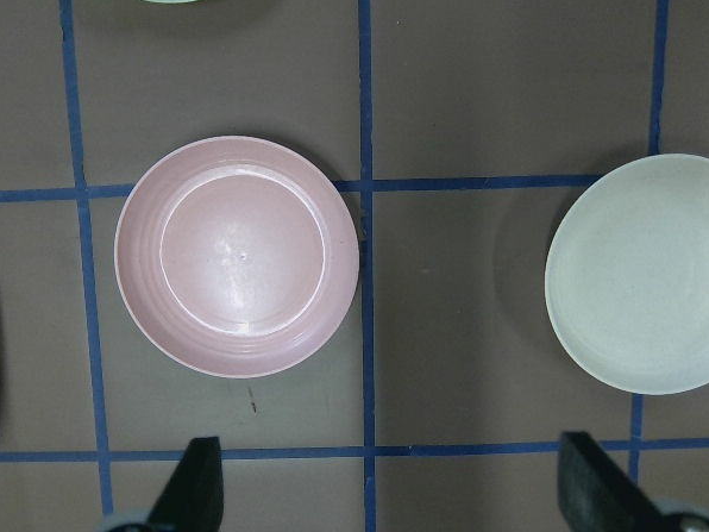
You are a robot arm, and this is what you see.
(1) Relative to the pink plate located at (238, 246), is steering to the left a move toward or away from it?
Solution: toward
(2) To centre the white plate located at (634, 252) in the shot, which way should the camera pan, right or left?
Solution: right
